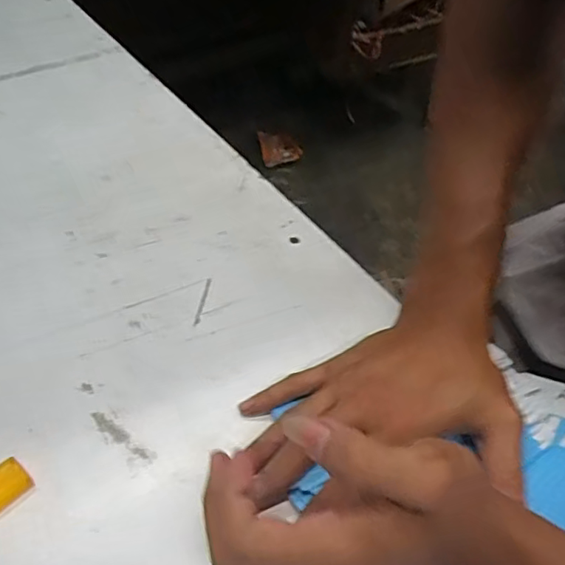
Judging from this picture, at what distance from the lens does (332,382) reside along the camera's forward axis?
13.57 inches

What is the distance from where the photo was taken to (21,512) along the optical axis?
0.314 metres

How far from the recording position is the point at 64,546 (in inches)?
11.90

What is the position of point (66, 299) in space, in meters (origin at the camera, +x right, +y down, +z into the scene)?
(-0.170, 0.014, 0.438)

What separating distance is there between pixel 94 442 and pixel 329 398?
15.3 centimetres

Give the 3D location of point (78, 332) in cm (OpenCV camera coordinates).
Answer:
(-15.1, 3.8, 41.3)

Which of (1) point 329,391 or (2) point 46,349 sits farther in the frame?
(2) point 46,349

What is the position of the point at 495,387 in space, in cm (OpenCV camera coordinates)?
(12.0, 6.0, 31.6)

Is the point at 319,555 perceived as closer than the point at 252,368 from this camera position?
Yes

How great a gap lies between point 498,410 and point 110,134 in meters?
0.462

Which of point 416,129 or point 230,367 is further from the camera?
point 416,129

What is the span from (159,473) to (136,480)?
1.4 cm

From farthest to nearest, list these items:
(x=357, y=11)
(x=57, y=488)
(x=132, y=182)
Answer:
(x=357, y=11) > (x=132, y=182) > (x=57, y=488)

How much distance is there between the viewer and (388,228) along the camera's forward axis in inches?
62.44

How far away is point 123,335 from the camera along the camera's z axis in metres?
0.412

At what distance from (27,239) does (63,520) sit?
256 mm

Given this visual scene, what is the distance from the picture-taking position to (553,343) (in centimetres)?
39.1

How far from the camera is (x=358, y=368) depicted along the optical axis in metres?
0.344

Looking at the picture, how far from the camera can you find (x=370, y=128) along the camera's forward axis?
74.01 inches

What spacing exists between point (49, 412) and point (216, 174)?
10.99 inches

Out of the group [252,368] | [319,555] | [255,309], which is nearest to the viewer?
[319,555]

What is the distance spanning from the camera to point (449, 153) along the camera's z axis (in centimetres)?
36.5

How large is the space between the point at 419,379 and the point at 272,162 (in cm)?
145.3
